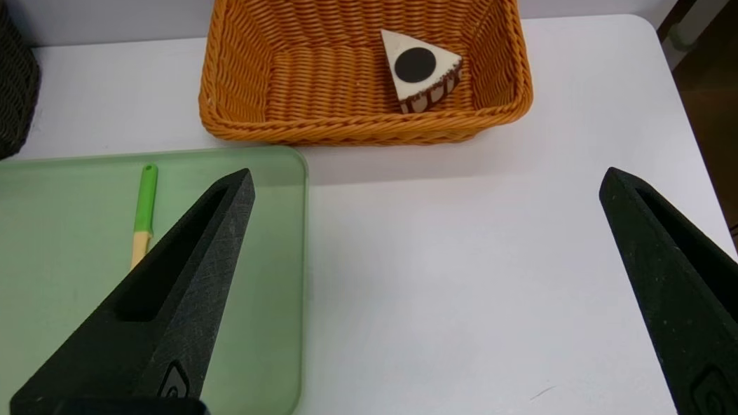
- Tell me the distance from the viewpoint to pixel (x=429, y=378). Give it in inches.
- 15.2 in
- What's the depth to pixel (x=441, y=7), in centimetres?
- 48.8 cm
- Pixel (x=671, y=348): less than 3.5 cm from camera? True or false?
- False
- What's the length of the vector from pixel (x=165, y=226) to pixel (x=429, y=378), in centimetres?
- 29.2 cm
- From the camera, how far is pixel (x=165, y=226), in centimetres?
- 45.7 cm
